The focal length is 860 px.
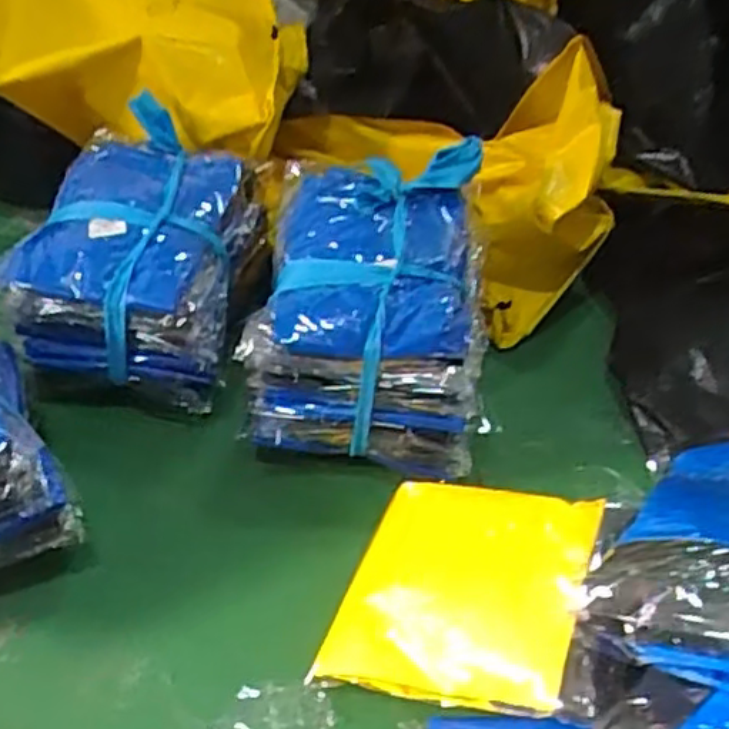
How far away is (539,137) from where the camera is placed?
1152 millimetres

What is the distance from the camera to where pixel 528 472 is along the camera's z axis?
946mm

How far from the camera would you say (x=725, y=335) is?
3.647 ft

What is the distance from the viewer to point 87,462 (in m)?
0.98

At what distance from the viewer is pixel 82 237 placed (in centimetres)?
90.8

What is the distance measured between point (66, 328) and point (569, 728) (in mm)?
629

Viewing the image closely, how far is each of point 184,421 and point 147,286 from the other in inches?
7.25

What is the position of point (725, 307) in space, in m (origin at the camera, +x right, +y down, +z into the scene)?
(0.470, -0.074, 1.147)

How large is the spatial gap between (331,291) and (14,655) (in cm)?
46.7

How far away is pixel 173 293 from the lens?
88.3 centimetres

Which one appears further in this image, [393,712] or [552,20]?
[552,20]

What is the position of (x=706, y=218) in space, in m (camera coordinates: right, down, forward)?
(0.467, -0.198, 1.206)

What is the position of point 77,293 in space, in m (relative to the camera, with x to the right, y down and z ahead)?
(-0.296, -0.074, 0.883)

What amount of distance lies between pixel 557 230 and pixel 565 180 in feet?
0.20

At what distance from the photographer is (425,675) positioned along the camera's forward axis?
2.393 ft

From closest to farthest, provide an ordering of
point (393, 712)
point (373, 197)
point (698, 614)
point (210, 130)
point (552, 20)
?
point (698, 614)
point (393, 712)
point (373, 197)
point (210, 130)
point (552, 20)

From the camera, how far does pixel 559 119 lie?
114.2cm

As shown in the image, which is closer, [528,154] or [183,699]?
[183,699]

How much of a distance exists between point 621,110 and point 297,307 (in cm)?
56.5

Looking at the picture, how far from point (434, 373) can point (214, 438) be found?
0.950 ft

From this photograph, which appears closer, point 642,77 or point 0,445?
point 0,445

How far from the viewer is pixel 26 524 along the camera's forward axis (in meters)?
0.77

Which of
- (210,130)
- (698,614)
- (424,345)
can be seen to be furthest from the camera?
(210,130)
